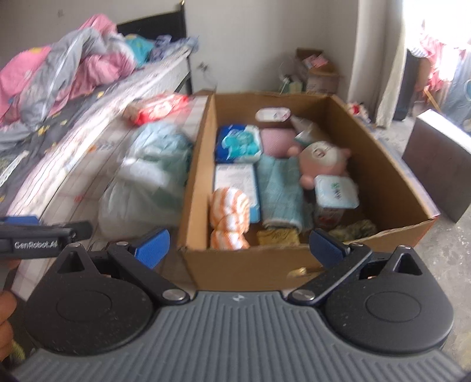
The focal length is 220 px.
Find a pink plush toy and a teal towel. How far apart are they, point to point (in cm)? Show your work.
Pink plush toy: at (324, 158), depth ≈ 34.9 cm
Teal towel: at (283, 207), depth ≈ 31.6 cm
Difference across the image ≈ 11.0 cm
Depth difference = 34.9 − 31.6 = 3.3 cm
Distance = √(difference across the image² + depth difference²) = √(11.0² + 3.3²) = 11.5 cm
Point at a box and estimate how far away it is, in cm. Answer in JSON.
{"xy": [319, 80], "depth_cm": 162.7}
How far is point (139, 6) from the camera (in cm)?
142.8
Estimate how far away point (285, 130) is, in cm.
50.1
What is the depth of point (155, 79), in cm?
101.8
